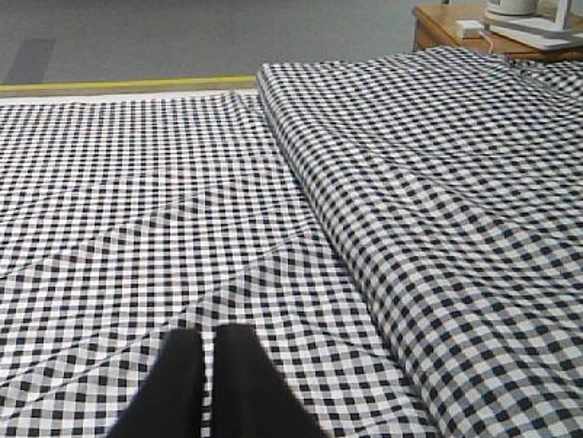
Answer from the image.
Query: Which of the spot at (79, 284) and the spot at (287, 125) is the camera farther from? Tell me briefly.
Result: Looks like the spot at (287, 125).
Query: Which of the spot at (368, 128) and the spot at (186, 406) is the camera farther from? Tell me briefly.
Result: Looks like the spot at (368, 128).
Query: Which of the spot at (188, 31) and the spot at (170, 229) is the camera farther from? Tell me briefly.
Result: Looks like the spot at (188, 31).
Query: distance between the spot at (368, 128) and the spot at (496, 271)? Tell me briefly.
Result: Roughly 41.8 centimeters.
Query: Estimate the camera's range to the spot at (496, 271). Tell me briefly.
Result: 81.7 centimeters, roughly.
